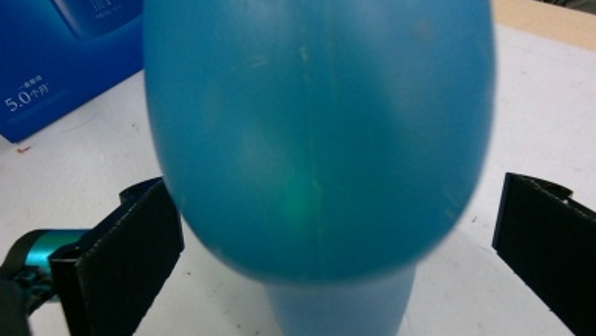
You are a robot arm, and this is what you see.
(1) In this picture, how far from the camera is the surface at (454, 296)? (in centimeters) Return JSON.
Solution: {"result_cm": 16.8}
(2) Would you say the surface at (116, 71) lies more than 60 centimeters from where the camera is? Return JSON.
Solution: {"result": false}
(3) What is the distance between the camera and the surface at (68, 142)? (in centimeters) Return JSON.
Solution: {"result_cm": 27.4}
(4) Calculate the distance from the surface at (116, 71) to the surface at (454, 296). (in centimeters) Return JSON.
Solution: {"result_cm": 32.0}
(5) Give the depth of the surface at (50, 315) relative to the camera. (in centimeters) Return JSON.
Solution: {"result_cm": 18.8}
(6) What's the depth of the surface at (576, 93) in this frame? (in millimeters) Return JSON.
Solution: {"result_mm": 235}
